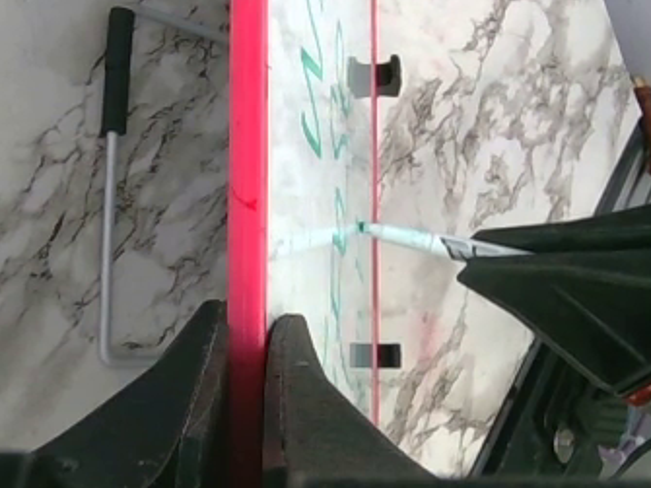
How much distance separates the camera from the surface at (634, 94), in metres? 0.762 metres
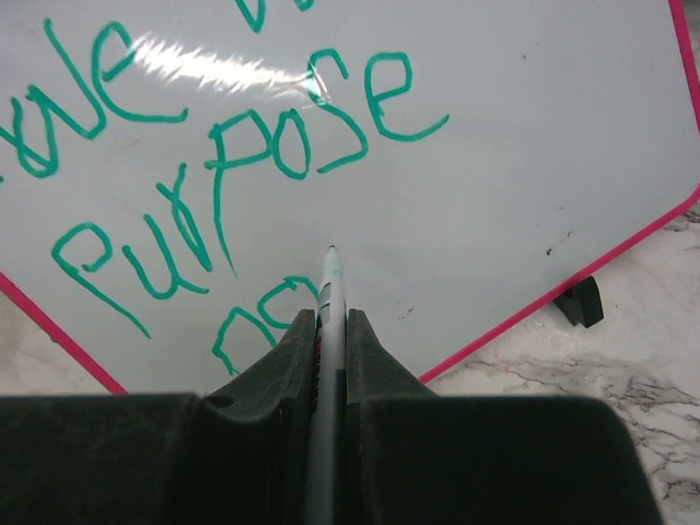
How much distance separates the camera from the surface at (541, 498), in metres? 0.029 metres
